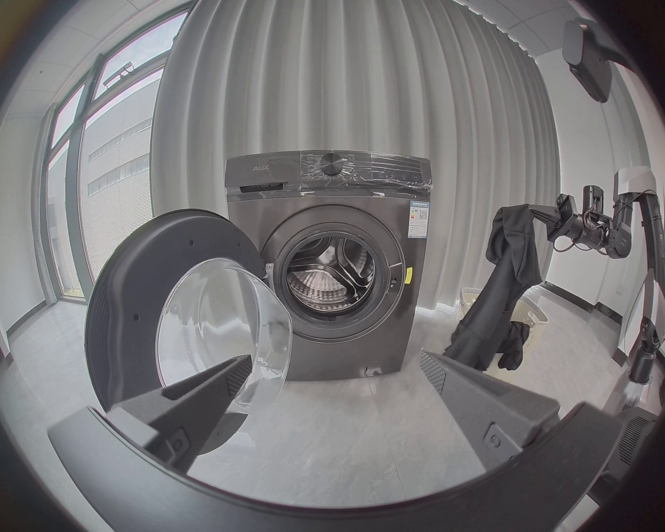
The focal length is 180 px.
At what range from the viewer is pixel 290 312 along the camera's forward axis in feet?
1.838

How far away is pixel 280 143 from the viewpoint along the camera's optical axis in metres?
0.752

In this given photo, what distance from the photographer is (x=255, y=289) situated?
38.6 centimetres

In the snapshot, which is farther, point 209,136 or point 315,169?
point 209,136

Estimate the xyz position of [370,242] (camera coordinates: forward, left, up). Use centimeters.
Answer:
(51.0, -11.1, 6.8)

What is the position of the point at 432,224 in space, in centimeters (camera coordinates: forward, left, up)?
(99.3, -61.0, 25.6)

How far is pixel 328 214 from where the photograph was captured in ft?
1.553

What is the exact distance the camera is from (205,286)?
9.64 inches

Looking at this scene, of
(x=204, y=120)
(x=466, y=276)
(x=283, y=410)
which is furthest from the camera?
(x=466, y=276)

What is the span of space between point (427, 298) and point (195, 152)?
161.9cm

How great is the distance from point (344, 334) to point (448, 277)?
3.037ft

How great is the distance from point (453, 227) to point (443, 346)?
73.9 centimetres

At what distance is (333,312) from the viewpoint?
0.645 metres

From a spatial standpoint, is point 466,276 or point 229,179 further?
point 466,276

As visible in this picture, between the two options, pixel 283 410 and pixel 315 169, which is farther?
pixel 283 410

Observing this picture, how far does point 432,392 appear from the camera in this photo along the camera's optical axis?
0.584 metres

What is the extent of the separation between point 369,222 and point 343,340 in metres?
0.409

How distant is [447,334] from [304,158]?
1.134 metres

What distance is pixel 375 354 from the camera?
63.8 centimetres

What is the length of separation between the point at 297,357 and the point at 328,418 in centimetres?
25.6

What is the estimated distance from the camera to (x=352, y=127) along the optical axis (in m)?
0.759

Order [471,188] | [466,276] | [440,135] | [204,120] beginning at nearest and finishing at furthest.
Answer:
[204,120] → [440,135] → [471,188] → [466,276]

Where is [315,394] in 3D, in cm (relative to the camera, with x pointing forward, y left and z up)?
(62.0, 6.8, -51.0)
